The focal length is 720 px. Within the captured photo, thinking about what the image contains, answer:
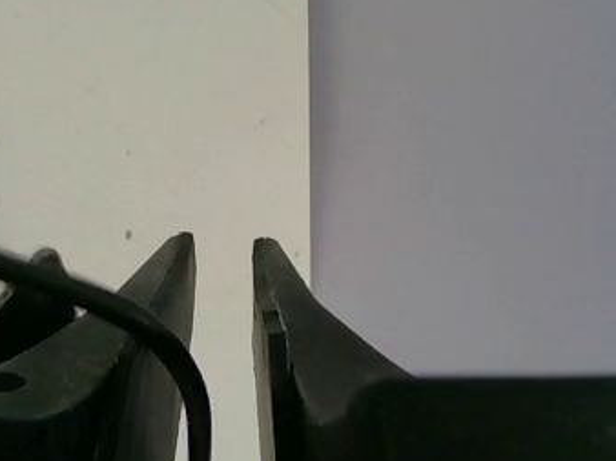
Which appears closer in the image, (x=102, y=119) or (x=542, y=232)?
(x=102, y=119)

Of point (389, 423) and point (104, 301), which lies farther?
point (104, 301)

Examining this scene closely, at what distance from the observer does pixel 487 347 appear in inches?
23.95

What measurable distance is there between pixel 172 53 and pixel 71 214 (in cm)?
13.5

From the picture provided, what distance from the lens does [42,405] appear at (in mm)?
64

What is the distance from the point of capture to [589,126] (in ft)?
1.720

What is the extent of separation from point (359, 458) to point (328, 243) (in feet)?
2.077

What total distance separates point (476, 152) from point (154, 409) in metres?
0.509

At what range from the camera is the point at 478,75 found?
0.559 m

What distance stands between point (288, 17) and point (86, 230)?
0.852ft

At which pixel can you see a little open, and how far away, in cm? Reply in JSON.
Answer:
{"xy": [225, 265], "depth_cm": 57.1}

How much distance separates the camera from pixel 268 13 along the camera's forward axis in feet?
1.857

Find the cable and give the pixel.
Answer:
(33, 274)

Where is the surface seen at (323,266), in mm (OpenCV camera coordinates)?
(13, 33, 681)

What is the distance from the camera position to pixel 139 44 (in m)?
0.461

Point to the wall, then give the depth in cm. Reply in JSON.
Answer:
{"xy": [544, 0], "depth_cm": 51.9}

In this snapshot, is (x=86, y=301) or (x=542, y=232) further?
(x=542, y=232)

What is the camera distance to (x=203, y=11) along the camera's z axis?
505mm

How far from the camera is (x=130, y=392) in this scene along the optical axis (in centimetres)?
8.0

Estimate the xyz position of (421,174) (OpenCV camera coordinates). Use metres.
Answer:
(0.094, -0.048, 0.605)
